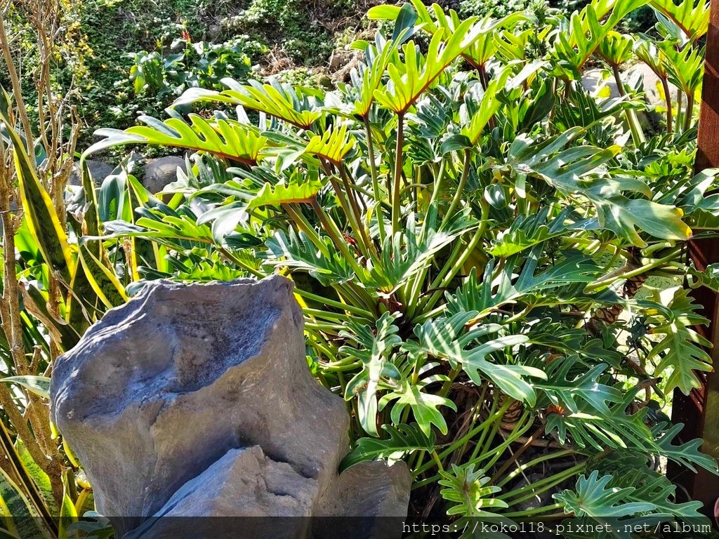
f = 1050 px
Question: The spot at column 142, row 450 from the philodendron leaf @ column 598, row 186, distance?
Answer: 1.0 m

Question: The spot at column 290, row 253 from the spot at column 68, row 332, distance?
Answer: 0.6 m

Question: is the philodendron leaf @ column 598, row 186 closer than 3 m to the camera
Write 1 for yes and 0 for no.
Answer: 1

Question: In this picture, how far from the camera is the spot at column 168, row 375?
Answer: 1.9 m

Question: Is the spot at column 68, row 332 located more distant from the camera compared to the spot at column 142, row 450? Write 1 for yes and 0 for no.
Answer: 1

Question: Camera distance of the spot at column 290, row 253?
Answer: 2.1 m

